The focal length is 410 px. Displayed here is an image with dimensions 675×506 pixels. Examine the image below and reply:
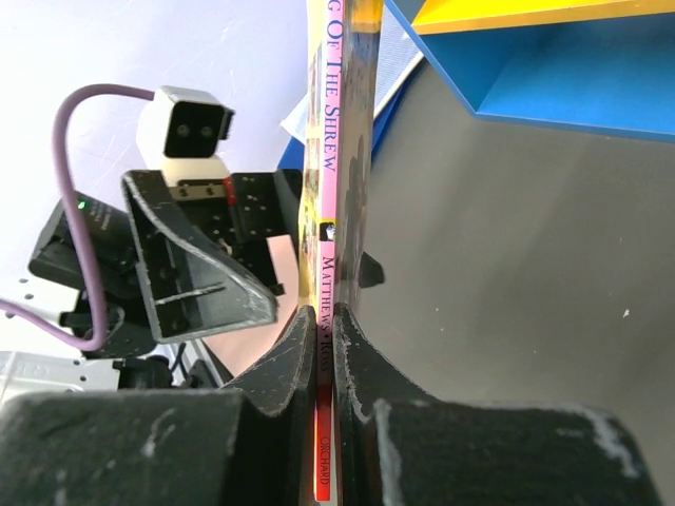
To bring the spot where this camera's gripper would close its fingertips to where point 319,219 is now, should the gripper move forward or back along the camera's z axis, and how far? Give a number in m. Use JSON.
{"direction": "back", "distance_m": 0.035}

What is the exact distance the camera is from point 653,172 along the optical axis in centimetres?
31.8

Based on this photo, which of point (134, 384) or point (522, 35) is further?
point (134, 384)

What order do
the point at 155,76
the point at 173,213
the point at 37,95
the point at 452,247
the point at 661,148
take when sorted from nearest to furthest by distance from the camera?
the point at 173,213 < the point at 661,148 < the point at 452,247 < the point at 37,95 < the point at 155,76

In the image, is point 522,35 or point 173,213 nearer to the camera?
point 173,213

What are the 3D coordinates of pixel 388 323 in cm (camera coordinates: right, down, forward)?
(5.4, 7.0, 43.5)

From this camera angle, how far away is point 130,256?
30.2 cm

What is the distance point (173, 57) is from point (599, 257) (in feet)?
2.15

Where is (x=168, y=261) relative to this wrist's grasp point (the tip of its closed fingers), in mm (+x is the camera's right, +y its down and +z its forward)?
(-93, -17, 88)

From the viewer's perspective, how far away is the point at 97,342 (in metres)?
0.31

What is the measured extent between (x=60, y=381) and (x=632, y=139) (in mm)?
592

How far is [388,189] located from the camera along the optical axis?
0.52m

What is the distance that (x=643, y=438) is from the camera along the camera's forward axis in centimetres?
26.2

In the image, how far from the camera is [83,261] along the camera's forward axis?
26.7cm

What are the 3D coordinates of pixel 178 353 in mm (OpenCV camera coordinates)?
(-261, 160, 677)

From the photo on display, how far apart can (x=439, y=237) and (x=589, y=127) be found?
16.7 cm

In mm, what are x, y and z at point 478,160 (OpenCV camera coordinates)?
(150, -102, 437)

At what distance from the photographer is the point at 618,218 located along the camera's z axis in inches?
12.67

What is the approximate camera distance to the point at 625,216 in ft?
1.05

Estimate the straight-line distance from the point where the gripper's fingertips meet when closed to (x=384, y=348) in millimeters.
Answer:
292

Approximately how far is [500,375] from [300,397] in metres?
0.31

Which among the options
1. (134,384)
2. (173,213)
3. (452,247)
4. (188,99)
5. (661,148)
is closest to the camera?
(173,213)

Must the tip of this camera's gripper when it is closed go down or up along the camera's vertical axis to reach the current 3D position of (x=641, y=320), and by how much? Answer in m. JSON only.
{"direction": "down", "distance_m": 0.025}

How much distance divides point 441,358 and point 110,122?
0.61 metres

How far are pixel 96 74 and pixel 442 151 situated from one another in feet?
1.72

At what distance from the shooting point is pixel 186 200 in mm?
272

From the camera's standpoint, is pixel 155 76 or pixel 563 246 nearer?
pixel 563 246
